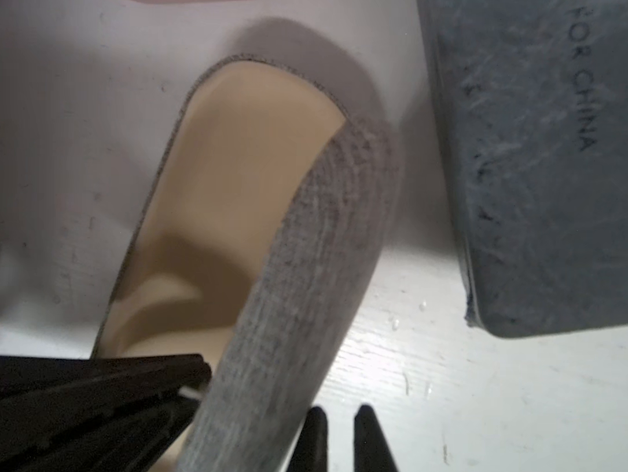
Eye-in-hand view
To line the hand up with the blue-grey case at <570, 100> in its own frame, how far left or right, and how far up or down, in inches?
To center the blue-grey case at <570, 100> on the tool axis, the gripper moves 2.4 in to the right and 2.6 in up.
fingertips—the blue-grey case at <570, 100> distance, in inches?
Measured from the fingertips, the blue-grey case at <570, 100> is 3.8 in away.
